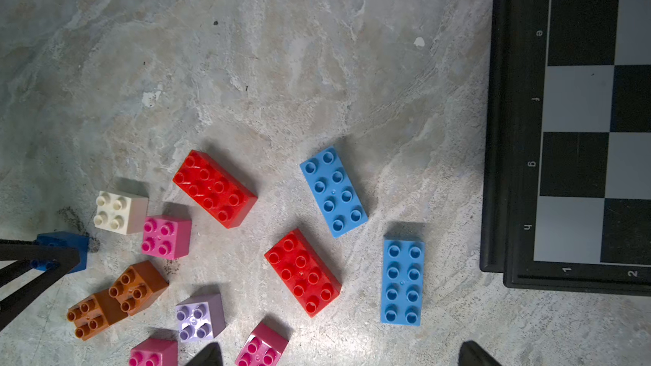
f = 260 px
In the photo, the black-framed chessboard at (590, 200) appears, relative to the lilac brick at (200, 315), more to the right.
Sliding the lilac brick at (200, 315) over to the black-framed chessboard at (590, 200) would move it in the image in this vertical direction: up.
